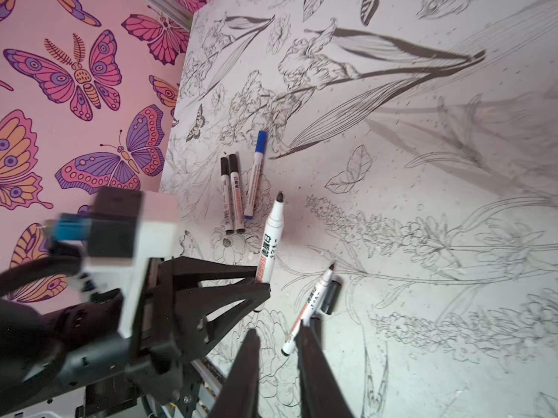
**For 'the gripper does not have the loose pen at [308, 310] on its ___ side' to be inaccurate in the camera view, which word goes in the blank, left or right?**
right

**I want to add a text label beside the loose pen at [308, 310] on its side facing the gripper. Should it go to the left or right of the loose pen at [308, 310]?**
left

